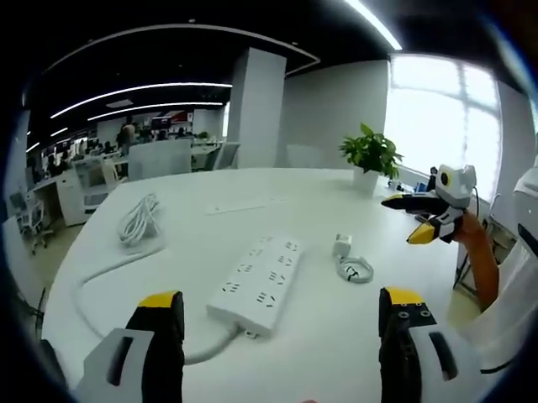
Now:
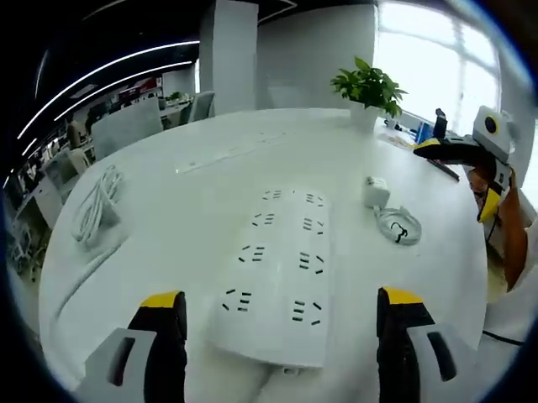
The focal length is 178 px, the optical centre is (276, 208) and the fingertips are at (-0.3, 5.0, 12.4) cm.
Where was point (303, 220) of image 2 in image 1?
[280, 256]
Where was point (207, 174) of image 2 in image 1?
[226, 219]
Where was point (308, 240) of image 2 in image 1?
[278, 266]
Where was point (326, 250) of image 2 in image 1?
[289, 274]
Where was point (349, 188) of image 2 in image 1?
[324, 242]
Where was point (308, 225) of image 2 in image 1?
[281, 259]
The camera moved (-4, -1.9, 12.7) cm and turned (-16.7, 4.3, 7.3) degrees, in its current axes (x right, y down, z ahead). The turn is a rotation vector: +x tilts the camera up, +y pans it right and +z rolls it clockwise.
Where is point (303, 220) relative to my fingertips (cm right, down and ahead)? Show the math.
Match in image 1: (280, 256)
Lens distortion: small
Corrected for the turn = (280, 256) rotated by (16.7, -4.3, -7.3) degrees = (269, 203)
Shift in x = 269 - 303 = -34 px
Pixels from centre = 269 - 276 = -7 px
Depth = (focal length * move right - pixels from centre * move ahead) / shift = (178 * (-4) - (-7) * 12.7) / (-34) = (-712 - (-88.9)) / (-34) = -623.1 / (-34) = 18.3 cm
Right of the camera = (x - centre x) * depth / focal length = (303 - 276) * 18.3 / 178 = 2.8 cm
Down from the camera = (y - centre y) * depth / focal length = (220 - 208) * 18.3 / 178 = 1.2 cm
Offset = (right, down, depth) - fingertips = (2.8, 1.2, 18.3) - (-0.3, 5.0, 12.4) = (3.1, -3.8, 5.9) cm
Between the fingers? no
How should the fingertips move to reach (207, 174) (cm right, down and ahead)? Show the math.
Match in image 1: (226, 219)
Lens distortion: small
Corrected for the turn = (226, 219) rotated by (16.7, -4.3, -7.3) degrees = (209, 174)
Shift in x = 209 - 207 = 2 px, too small to triangulate
Estimated depth: about 32.0 cm
Right of the camera: about -13.3 cm
Down from the camera: about -6.6 cm
Offset = (right, down, depth) - fingertips = (-13.3, -6.6, 32.0) - (-0.3, 5.0, 12.4) = (-13.0, -11.6, 19.6) cm
Between the fingers? no
